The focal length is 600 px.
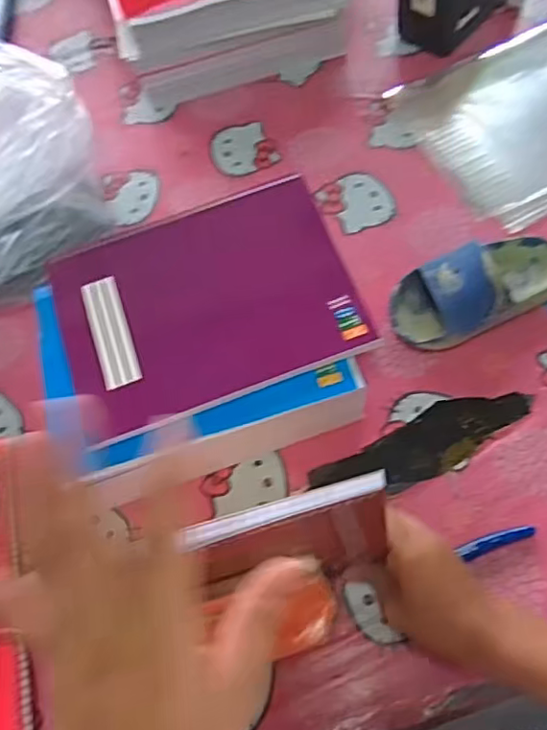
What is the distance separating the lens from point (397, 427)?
20.71 inches

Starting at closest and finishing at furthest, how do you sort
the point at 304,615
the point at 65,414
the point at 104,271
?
the point at 304,615 < the point at 65,414 < the point at 104,271

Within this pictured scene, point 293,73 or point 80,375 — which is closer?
point 80,375

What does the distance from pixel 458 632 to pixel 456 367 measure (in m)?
0.250

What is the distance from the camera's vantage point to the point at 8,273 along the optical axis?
0.642m

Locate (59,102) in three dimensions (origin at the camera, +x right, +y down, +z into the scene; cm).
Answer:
(-19.6, -24.3, 61.7)

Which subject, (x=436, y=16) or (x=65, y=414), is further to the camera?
(x=436, y=16)

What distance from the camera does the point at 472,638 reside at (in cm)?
36.9

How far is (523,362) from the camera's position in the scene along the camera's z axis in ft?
1.766

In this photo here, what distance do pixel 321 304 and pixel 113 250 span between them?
0.664 feet

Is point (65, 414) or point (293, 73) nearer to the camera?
point (65, 414)

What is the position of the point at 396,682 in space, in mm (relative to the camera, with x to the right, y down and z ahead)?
(93, 239, 427)

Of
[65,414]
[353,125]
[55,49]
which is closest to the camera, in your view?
[65,414]

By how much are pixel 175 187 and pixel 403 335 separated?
331mm

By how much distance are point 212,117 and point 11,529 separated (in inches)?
20.74

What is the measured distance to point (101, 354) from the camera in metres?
0.530

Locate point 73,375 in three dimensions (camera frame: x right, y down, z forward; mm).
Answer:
(-161, 11, 522)

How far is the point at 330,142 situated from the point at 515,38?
0.949 ft

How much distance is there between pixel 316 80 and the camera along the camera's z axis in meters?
0.769

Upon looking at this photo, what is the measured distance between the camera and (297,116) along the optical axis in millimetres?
742

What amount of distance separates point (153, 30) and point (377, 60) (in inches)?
10.56

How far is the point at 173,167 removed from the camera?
745 millimetres

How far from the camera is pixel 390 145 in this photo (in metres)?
0.699
